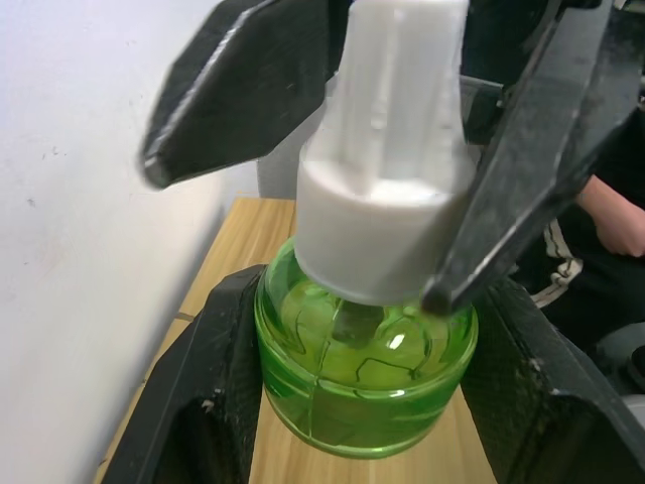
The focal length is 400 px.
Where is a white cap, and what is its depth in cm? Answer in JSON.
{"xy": [389, 183], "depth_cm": 5.3}
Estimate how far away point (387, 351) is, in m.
0.06
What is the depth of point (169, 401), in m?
0.06
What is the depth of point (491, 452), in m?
0.07
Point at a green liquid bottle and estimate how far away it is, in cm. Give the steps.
Location: (363, 379)
Edge pixels: (256, 325), (448, 399)
Size in pixels = √((448 - 256)² + (399 - 325)²) = 206 px
Physical size ≈ 3.6 cm
Distance = focal length × physical size / size in pixels = 400 × 3.6 / 206 = 7.0 cm
